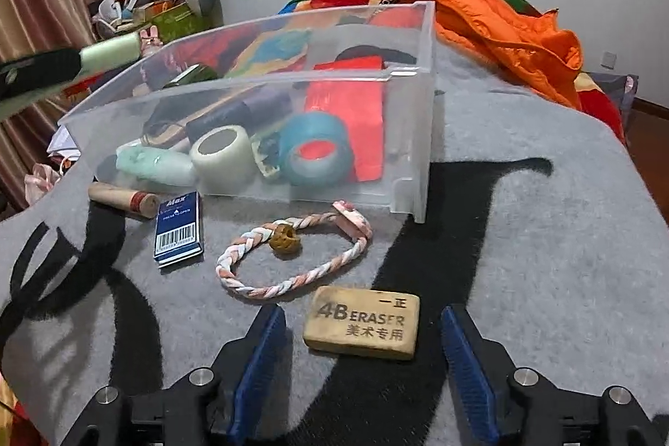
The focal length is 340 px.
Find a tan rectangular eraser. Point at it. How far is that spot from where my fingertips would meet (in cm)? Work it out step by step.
Where the fingertips would meet: pixel (362, 321), depth ≈ 12.9 cm
Tan rectangular eraser: pixel (362, 321), depth ≈ 11.8 cm
Forward = object depth - fingertip depth = 11.8 - 12.9 = -1.1 cm
Right of the fingertips ≈ 0.0 cm
Down from the fingertips ≈ -0.3 cm
Distance = √(forward² + right² + down²) = √((-1.1)² + 0.0² + (-0.3)²) = 1.1 cm
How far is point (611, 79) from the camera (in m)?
1.171
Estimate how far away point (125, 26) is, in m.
1.248
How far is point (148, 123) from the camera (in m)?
0.155
